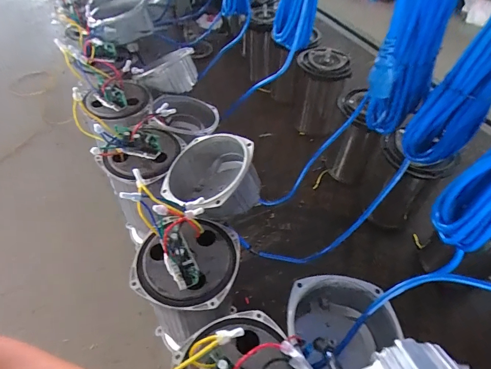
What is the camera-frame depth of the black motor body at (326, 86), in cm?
90.6
